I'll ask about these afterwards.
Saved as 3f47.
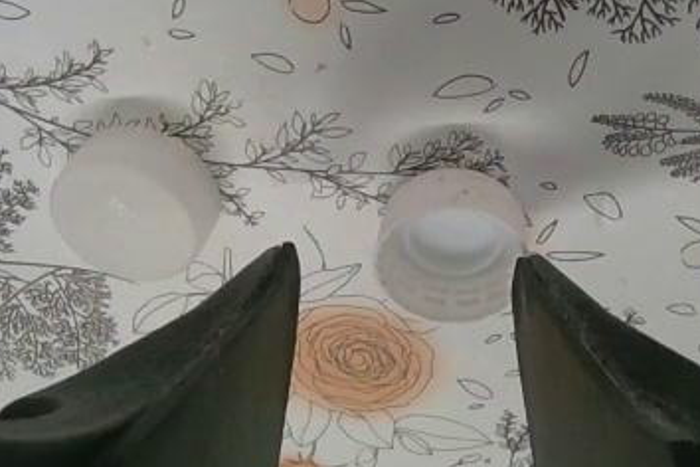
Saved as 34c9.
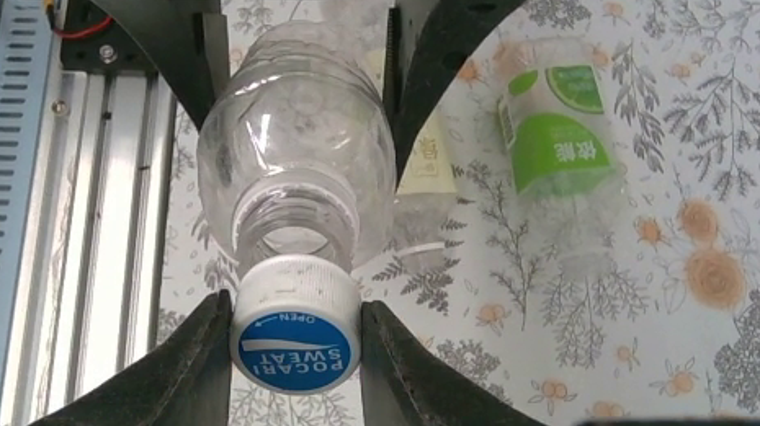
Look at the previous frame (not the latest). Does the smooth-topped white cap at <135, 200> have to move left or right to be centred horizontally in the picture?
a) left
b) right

b)

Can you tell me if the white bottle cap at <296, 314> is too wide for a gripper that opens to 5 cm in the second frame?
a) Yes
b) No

b)

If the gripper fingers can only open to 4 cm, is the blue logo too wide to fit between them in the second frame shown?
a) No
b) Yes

a)

